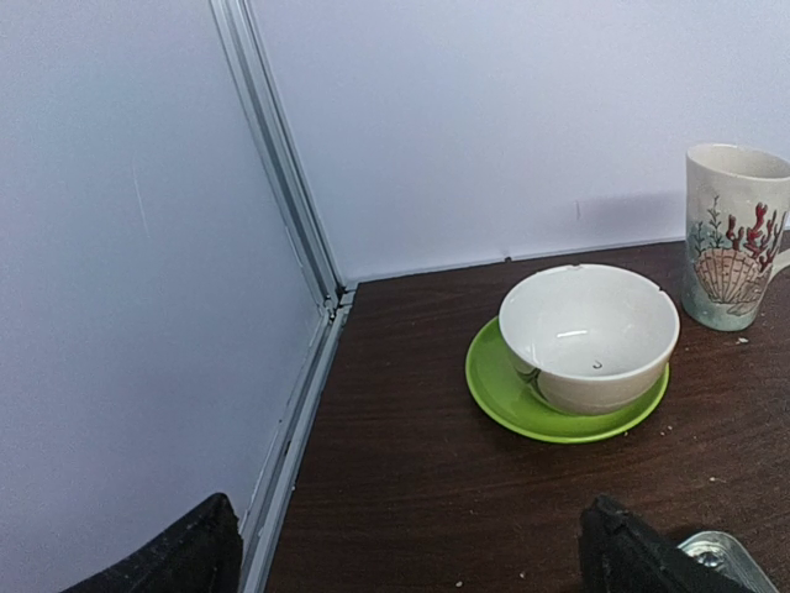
<question>Roughly where is the shell-printed mug relative to the camera, in cm? Use x right, y down, z forward for the axes and give x, y, z.</question>
<answer>22.7, -8.3, 21.1</answer>
